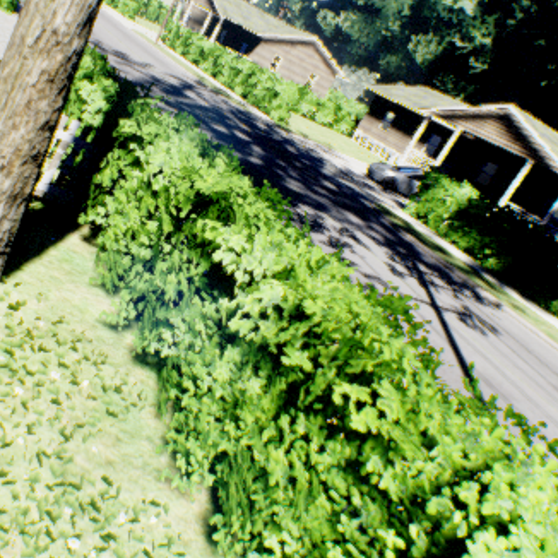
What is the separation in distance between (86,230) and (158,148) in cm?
236

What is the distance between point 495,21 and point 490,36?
2.01 metres

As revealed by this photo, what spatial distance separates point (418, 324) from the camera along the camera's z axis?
4585 mm

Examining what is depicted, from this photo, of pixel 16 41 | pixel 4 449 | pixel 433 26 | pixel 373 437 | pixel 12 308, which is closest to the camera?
pixel 373 437

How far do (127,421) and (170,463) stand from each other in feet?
1.69

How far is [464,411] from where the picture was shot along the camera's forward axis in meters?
4.22

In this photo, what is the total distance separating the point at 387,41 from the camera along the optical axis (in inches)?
3131

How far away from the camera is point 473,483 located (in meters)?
3.05

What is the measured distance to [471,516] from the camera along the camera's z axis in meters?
2.90

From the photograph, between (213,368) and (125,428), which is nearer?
(213,368)

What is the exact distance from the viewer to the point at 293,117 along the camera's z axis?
41.5 metres

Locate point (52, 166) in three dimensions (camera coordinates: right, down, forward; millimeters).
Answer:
(-3183, -1566, 7146)

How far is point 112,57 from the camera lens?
23605mm

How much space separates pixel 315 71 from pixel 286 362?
185ft

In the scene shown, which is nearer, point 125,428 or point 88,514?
point 88,514

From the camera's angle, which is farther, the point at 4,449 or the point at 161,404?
the point at 161,404

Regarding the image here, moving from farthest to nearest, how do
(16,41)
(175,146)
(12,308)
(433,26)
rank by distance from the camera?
(433,26)
(175,146)
(12,308)
(16,41)

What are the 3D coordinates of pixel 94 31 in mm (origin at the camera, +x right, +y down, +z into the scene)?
(-10819, -14641, 29483)

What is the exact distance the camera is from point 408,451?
309 centimetres

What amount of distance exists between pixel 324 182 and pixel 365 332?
60.2 ft

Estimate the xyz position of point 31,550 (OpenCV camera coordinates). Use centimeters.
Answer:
(-157, 169, 349)

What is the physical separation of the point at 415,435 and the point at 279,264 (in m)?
1.53

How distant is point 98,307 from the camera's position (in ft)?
20.3
